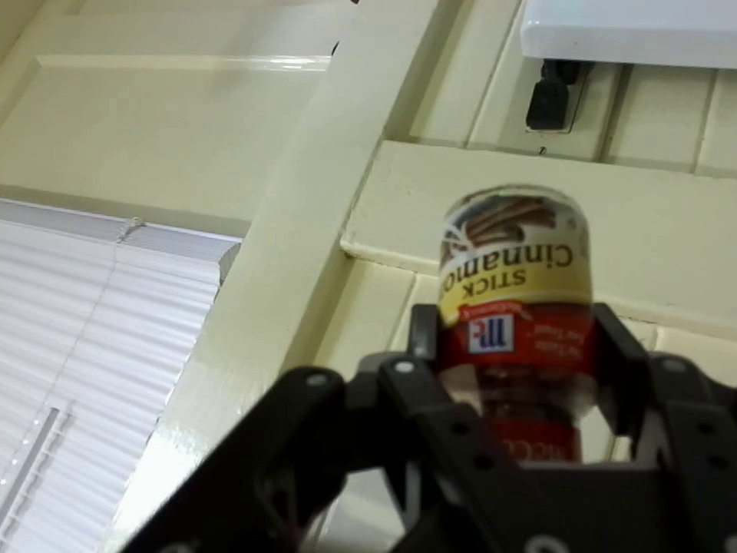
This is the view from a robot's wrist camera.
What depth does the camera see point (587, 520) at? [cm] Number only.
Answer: 8.2
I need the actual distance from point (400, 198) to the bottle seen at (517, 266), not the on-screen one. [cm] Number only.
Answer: 30.0
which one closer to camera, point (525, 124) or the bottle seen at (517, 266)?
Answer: bottle seen at (517, 266)
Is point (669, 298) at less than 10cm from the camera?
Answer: no
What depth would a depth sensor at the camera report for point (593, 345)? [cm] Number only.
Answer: 14.8
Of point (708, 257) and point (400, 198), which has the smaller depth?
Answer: point (708, 257)
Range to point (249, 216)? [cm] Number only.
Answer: 69.8
